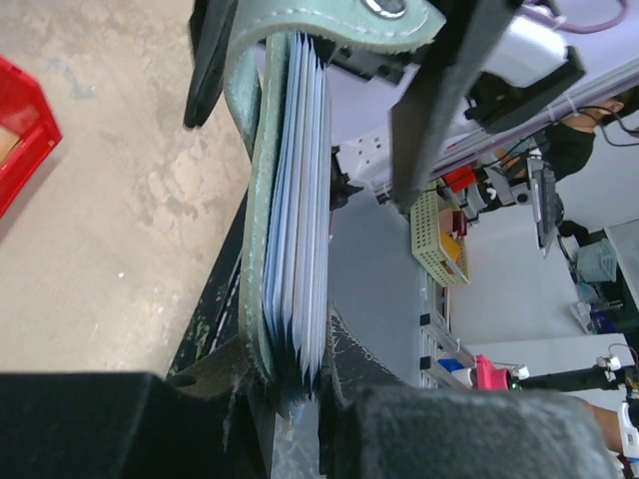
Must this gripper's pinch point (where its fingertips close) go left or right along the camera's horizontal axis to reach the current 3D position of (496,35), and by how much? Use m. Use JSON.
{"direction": "right", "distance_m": 0.066}

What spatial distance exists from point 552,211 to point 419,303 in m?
0.366

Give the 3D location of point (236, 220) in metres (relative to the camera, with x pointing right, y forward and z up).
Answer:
(-0.134, 0.590, 0.035)

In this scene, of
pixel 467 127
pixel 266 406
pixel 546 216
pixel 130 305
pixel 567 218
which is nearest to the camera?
pixel 266 406

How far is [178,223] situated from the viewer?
506 mm

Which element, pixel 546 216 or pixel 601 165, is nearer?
pixel 546 216

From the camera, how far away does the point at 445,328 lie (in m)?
1.012

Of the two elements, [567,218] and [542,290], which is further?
[567,218]

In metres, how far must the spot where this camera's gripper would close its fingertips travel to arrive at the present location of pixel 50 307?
0.332

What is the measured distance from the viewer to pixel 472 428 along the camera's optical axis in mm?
32

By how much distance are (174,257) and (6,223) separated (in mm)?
171

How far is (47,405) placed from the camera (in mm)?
32

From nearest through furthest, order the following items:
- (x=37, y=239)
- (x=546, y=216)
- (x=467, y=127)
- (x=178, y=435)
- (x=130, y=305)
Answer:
(x=178, y=435)
(x=37, y=239)
(x=130, y=305)
(x=467, y=127)
(x=546, y=216)

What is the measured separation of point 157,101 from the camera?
21.47 inches

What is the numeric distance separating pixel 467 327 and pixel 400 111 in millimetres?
3064

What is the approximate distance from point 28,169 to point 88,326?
0.159 meters

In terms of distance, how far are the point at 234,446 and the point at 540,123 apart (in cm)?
88.7

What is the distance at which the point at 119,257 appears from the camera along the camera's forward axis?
0.429 m

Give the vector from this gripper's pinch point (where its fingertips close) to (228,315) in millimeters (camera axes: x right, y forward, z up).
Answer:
(-120, 370, -72)

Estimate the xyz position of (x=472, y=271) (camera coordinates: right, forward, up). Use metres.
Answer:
(1.236, 3.229, -0.241)

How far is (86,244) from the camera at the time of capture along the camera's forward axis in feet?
1.332

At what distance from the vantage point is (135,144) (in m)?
0.494

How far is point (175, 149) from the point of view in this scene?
0.543 m

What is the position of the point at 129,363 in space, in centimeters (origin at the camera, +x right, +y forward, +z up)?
(-20.3, 40.2, -12.6)

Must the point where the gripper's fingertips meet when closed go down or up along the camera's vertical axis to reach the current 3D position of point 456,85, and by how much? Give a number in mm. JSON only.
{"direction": "up", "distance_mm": 76}

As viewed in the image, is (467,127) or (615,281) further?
(615,281)

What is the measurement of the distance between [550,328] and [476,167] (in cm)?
216.8
